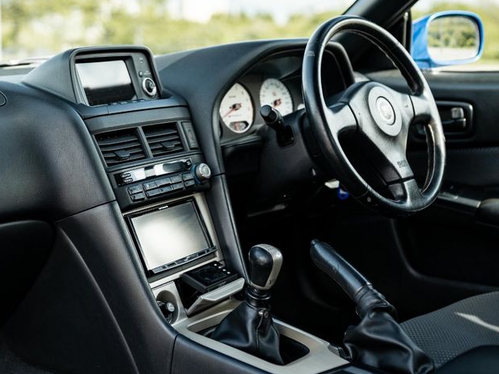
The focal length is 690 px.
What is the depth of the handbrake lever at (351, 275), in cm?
176.1
